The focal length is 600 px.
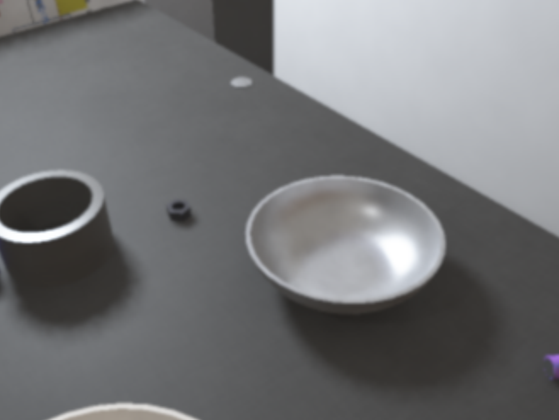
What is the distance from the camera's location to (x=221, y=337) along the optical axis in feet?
1.374

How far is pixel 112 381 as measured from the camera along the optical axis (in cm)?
38.7

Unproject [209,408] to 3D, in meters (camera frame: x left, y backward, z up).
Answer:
(0.045, -0.372, -0.127)

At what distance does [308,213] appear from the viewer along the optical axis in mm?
504

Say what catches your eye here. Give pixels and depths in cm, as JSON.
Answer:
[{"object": "bowl", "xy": [345, 244], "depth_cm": 49.3}]

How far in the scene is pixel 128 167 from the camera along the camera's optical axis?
59.0 centimetres

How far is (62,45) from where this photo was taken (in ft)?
2.722

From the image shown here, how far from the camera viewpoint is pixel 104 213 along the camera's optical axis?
1.542 ft

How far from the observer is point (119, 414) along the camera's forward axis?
332 mm

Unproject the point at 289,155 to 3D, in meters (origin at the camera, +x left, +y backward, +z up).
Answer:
(-0.009, -0.605, 0.053)

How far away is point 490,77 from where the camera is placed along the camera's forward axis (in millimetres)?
856
